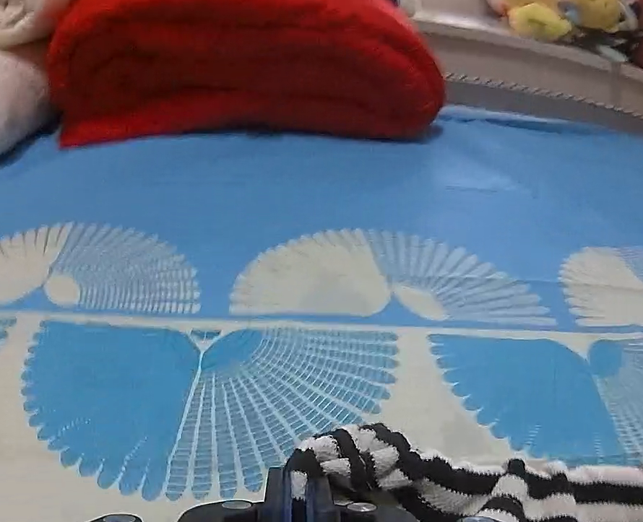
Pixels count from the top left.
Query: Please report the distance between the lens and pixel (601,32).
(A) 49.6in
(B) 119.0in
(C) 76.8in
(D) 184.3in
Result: A
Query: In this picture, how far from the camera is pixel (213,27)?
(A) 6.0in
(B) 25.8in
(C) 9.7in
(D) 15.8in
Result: B
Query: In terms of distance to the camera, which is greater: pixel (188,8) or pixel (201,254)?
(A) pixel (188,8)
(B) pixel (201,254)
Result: A
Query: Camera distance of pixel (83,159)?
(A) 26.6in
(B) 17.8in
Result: A
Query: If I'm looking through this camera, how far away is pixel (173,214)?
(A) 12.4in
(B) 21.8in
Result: B
